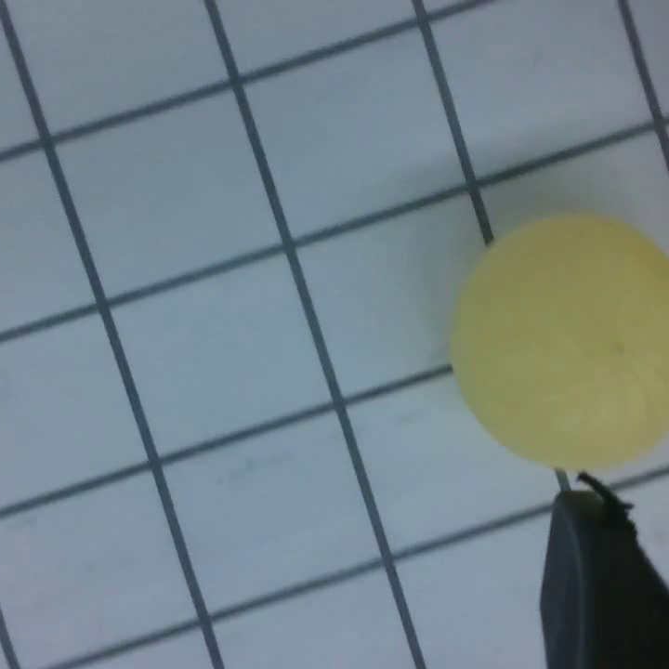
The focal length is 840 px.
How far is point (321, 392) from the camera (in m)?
0.21
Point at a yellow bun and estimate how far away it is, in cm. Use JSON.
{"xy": [576, 335], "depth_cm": 18.2}
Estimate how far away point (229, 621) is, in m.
0.21
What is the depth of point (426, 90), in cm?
21.3
